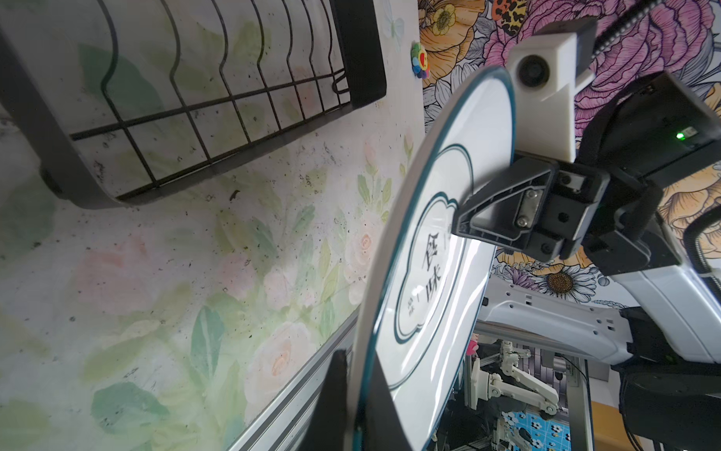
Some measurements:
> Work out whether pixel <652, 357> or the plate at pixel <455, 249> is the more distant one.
pixel <652, 357>
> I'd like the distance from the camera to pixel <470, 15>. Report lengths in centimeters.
roughly 62.1 centimeters
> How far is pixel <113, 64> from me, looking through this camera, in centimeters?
roughly 14.6 centimeters
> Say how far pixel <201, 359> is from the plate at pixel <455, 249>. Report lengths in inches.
roughly 7.9 inches
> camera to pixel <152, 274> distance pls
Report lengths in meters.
roughly 0.169 meters
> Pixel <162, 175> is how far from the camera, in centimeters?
roughly 17.0 centimeters
